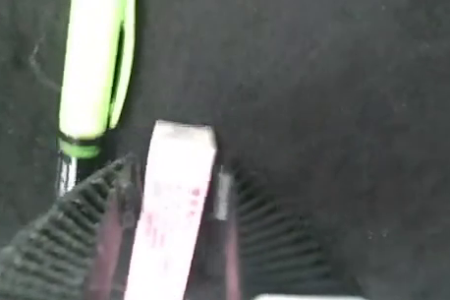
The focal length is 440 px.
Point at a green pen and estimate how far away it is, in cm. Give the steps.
Location: (93, 59)
Endpoints: (63, 73), (128, 81)
Size in the image = √((128 - 63)² + (81 - 73)²) = 65 px
True size ≈ 1.7 cm
Distance = focal length · true size / size in the image = 440 · 1.7 / 65 = 11.5 cm
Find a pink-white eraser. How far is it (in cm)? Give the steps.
Location: (166, 226)
Endpoints: (137, 222), (199, 233)
Size in the image = √((199 - 137)² + (233 - 222)²) = 63 px
True size ≈ 1.7 cm
Distance = focal length · true size / size in the image = 440 · 1.7 / 63 = 11.9 cm
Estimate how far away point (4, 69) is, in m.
0.12
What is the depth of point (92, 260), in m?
0.09
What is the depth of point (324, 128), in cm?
12.4
